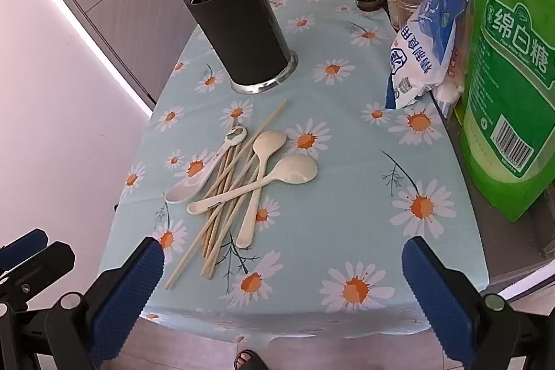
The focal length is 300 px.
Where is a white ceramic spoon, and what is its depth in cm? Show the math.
Location: (188, 186)
Edges: (171, 203), (245, 130)
Apparent span = √((245 − 171)² + (203 − 130)²) = 104 px
Real span ≈ 14.0 cm
Distance from the camera = focal length × real span / apparent span = 300 × 14.0 / 104 = 40.4 cm
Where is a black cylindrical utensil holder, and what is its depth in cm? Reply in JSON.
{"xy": [234, 13], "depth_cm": 35.2}
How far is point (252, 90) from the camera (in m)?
0.45
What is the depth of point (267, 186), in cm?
33.5
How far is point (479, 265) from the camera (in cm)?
19.9
